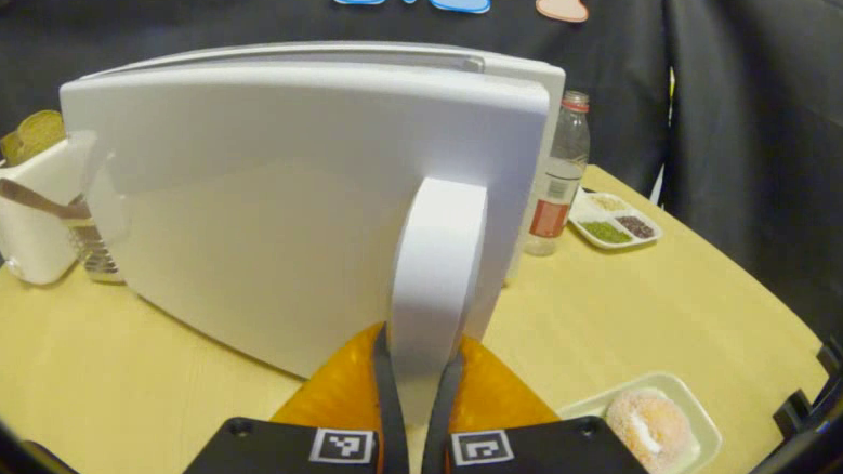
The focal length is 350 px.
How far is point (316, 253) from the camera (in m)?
0.141
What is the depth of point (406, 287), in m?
0.096
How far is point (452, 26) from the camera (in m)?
0.708
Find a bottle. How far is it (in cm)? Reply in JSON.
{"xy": [561, 172], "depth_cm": 37.7}
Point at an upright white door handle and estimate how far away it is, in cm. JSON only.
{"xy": [436, 270], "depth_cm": 9.5}
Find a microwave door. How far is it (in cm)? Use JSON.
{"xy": [285, 194], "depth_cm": 13.1}
